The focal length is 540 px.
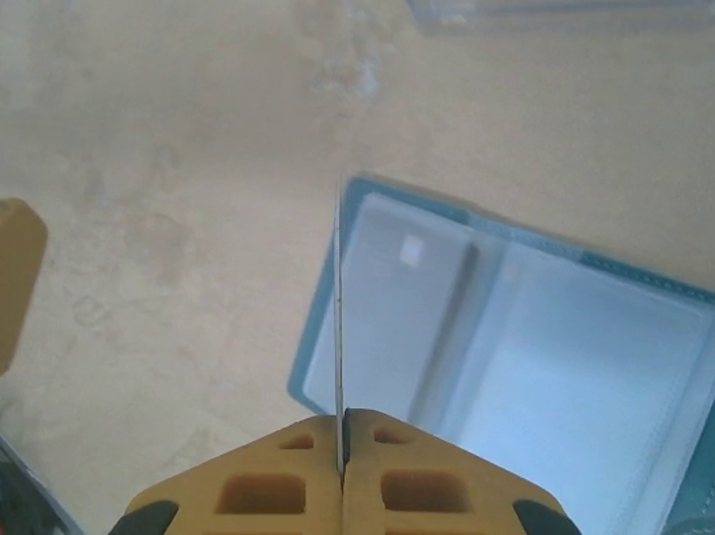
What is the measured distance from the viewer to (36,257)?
0.129 m

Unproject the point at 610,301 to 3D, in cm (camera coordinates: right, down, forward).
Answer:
(7.8, 1.0, 16.7)

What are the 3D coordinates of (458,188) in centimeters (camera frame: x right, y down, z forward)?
(3.9, -3.1, 20.8)

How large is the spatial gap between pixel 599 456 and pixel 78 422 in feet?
1.105

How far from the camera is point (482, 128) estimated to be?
8.02 inches

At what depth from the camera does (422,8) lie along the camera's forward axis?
0.221 m

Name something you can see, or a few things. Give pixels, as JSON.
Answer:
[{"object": "thin dark credit card", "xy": [338, 317]}]

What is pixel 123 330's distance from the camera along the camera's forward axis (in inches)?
13.41

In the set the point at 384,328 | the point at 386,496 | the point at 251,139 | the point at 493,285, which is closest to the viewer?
the point at 386,496

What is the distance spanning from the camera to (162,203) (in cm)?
32.2

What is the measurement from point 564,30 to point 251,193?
0.163 m

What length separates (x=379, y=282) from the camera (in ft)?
0.723

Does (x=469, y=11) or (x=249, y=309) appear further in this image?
(x=249, y=309)

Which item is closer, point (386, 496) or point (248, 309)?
point (386, 496)

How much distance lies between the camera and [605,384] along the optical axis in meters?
0.169

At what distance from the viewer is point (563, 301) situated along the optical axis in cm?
17.7

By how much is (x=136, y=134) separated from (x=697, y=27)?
1.007ft

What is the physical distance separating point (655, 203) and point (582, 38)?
0.063 metres
